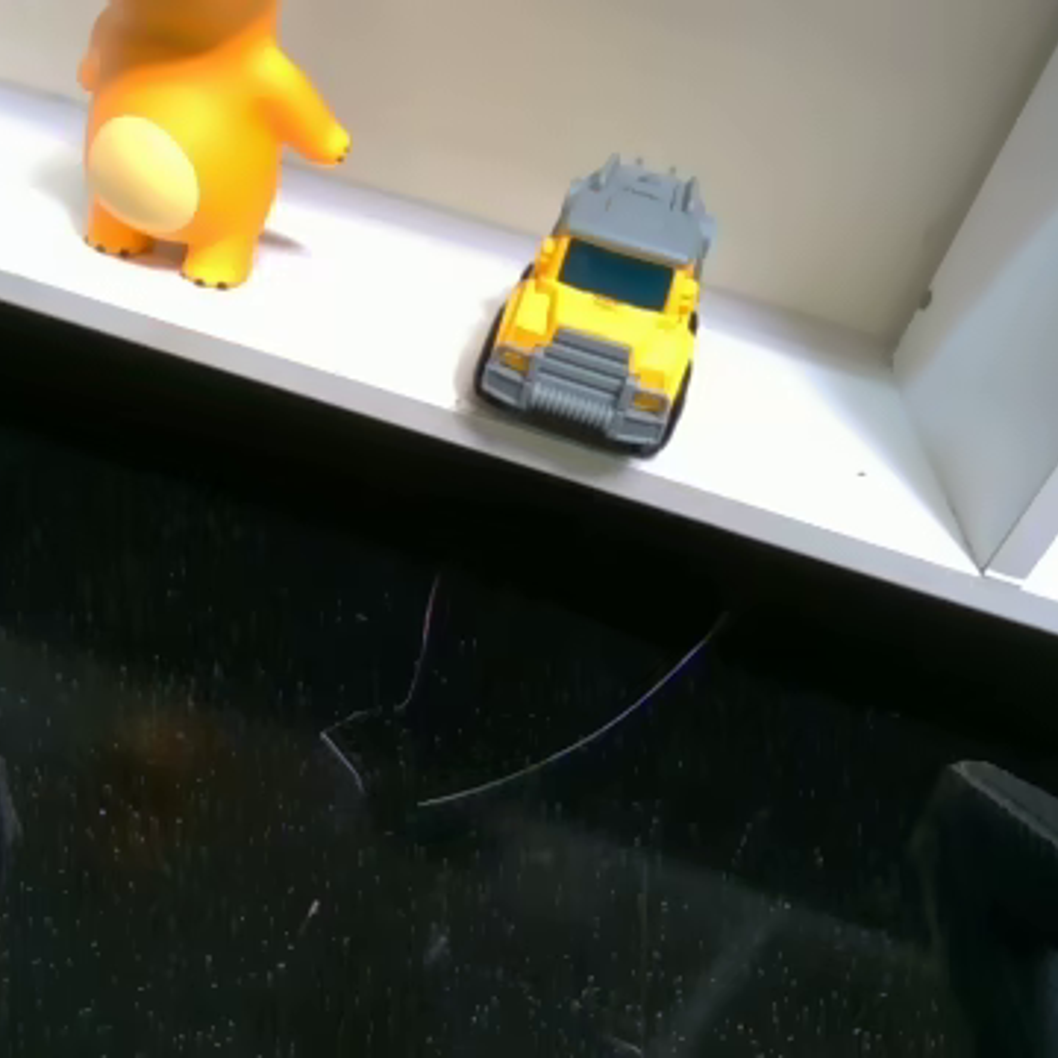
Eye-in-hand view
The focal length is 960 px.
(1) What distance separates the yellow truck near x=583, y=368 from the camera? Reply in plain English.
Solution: I'd estimate 0.265m.
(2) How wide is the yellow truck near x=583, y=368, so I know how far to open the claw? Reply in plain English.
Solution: It's about 0.052m across.
